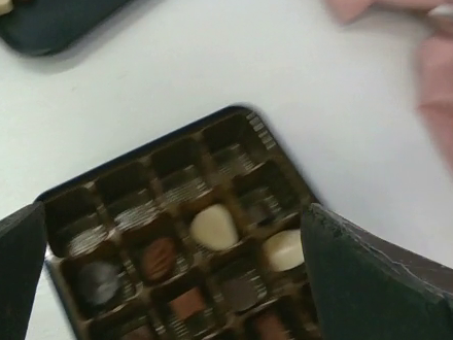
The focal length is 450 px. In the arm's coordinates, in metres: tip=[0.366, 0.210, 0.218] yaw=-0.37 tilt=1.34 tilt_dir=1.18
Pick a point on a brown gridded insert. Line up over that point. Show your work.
Brown gridded insert: pixel (140, 208)
Where the gripper would land: (155, 290)
Error right in the picture ≈ -0.012 m
Error up in the picture ≈ 0.068 m
Picture right, in the arm's axes = (cos(yaw), sin(yaw)) = (cos(-0.37), sin(-0.37)) = (0.932, -0.362)
Picture up, in the arm's axes = (-sin(yaw), cos(yaw)) = (0.362, 0.932)
Move = error right · picture right + error up · picture up = -0.012 · (0.932, -0.362) + 0.068 · (0.362, 0.932) = (0.013, 0.068) m
Goal = tip + move = (0.366, 0.210) + (0.013, 0.068) = (0.379, 0.278) m
Length of the move = √(0.013² + 0.068²) = 0.069 m
Lined up before moving (within 0.02 m)? 0.069 ≥ 0.02, so no
